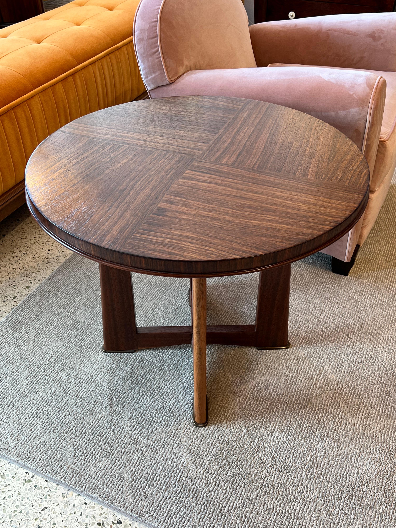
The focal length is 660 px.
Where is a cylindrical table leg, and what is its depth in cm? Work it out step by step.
Location: (199, 350)
Edges: (199, 277), (200, 425)
Size in the image = √((200 − 199)² + (425 − 277)²) = 148 px
Actual size ≈ 36.0 cm
Distance = focal length × actual size ÷ size in the image = 660 × 36.0 ÷ 148 = 160.5 cm
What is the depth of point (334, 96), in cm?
175.8
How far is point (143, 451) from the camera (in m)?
1.642
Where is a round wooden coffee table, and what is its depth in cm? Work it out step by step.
Location: (197, 207)
Edges: (31, 210), (366, 202)
Size in the image = √((366 − 31)² + (210 − 202)²) = 335 px
Actual size ≈ 75.0 cm
Distance = focal length × actual size ÷ size in the image = 660 × 75.0 ÷ 335 = 147.8 cm
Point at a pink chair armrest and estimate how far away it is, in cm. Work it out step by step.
Location: (300, 95)
Edges: (151, 90), (383, 111)
Size in the image = √((383 − 151)² + (111 − 90)²) = 233 px
Actual size ≈ 63.1 cm
Distance = focal length × actual size ÷ size in the image = 660 × 63.1 ÷ 233 = 178.7 cm
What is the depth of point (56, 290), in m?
2.097
